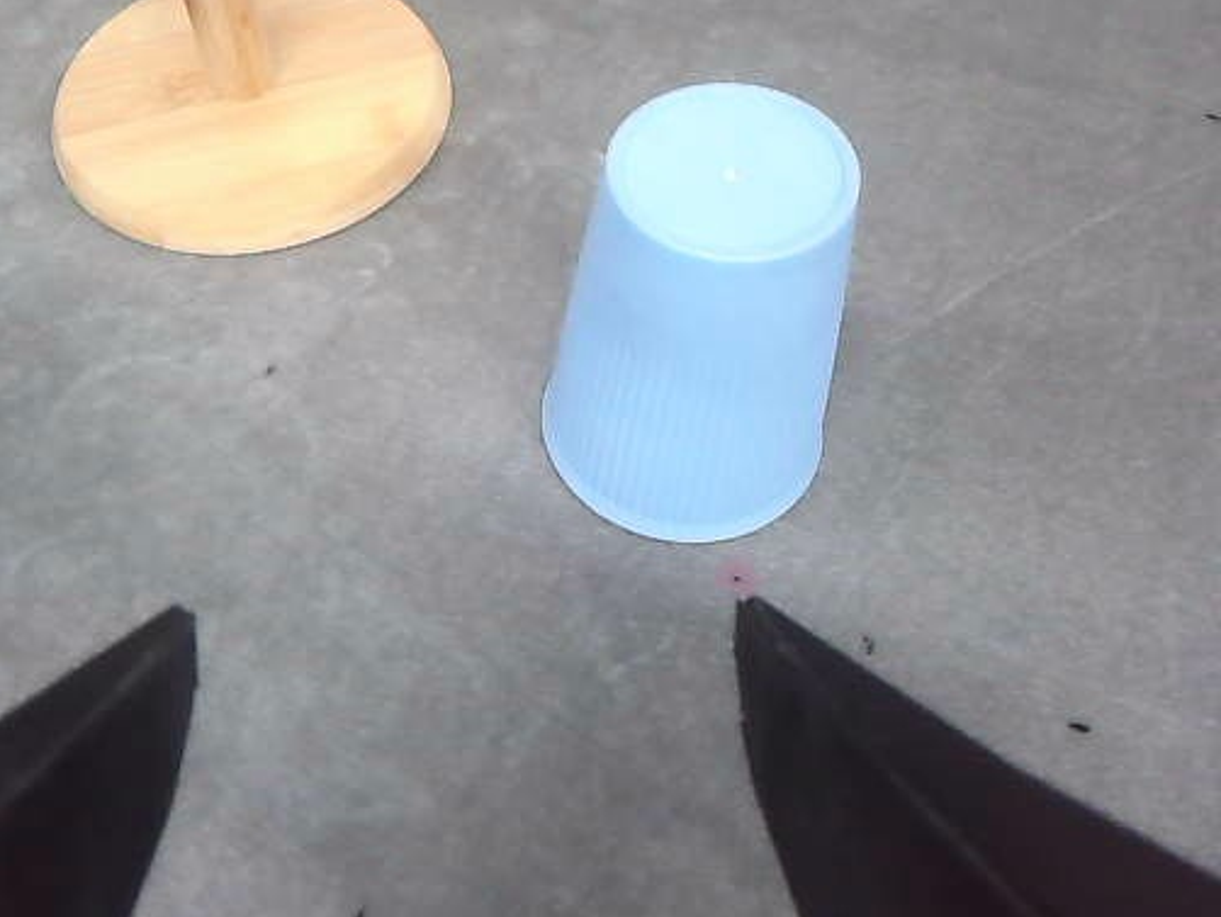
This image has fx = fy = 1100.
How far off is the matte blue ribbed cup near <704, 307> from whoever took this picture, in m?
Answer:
0.247 meters.
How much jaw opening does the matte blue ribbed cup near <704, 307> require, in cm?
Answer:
6.5 centimeters.
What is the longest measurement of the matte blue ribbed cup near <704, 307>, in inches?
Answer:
5.0 inches.
